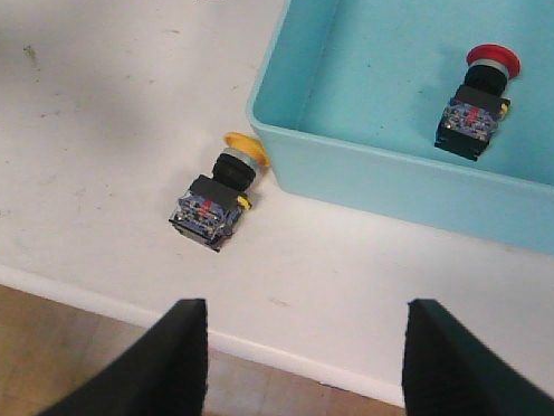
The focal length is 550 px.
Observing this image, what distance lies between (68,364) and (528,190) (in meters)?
0.968

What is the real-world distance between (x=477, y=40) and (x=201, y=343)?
0.412m

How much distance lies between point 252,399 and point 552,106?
0.903m

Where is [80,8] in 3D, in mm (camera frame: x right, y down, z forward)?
(-167, -170, 481)

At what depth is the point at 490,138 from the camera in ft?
1.237

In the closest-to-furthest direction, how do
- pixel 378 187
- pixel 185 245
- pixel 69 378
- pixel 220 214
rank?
pixel 378 187 < pixel 220 214 < pixel 185 245 < pixel 69 378

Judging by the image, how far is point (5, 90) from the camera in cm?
45.3

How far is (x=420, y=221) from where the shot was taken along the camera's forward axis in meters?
0.381

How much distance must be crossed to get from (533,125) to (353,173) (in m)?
0.174

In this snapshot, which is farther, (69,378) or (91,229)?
(69,378)

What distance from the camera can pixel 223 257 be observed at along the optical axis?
38.6 centimetres

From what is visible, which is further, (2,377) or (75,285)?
(2,377)

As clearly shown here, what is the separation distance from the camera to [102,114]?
43.9 centimetres

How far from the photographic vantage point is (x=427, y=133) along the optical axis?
41.2cm

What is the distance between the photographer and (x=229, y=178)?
14.97 inches

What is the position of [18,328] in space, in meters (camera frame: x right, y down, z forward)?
(-0.489, 0.228, 1.080)

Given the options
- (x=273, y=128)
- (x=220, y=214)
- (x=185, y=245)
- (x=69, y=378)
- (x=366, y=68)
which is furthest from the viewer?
(x=69, y=378)

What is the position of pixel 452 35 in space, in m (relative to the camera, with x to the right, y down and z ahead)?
(0.144, -0.142, 0.446)

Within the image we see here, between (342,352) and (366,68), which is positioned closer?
(342,352)

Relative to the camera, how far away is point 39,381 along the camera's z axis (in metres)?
1.040

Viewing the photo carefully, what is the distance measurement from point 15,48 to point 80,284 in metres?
0.217

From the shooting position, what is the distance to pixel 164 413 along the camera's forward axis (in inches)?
3.40

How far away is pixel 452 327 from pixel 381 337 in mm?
271
